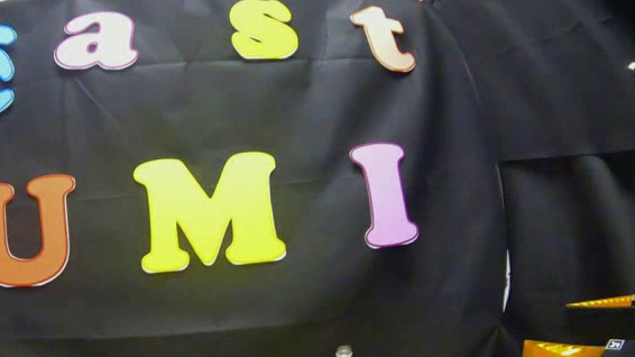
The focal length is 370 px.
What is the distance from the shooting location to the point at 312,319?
809mm

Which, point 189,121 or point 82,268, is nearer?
point 82,268

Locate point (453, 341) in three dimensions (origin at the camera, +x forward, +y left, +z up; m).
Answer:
(0.932, -0.458, -0.494)

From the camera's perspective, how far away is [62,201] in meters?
0.644

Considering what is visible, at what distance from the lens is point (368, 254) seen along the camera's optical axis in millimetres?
889

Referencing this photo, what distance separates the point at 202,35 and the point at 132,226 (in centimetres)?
56.9

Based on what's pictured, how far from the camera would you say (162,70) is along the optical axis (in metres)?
0.772

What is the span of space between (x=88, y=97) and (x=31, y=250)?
441mm

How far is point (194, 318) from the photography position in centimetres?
71.1

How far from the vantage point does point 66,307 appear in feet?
1.975

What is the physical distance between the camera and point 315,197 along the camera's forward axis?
34.18 inches

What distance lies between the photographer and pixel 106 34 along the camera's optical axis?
73.4cm

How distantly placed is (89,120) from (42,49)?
28.4 cm

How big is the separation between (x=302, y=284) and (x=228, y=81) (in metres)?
0.574

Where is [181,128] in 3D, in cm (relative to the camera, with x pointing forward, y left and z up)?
(77.3, 30.0, 13.7)

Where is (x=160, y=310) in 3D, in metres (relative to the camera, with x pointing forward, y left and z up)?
(0.686, 0.337, -0.332)

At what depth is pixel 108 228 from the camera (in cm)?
67.6

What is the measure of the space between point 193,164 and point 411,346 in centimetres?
80.1

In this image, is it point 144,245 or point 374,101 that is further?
point 374,101

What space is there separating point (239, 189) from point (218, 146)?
0.400 ft

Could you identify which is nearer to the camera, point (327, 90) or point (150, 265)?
point (150, 265)
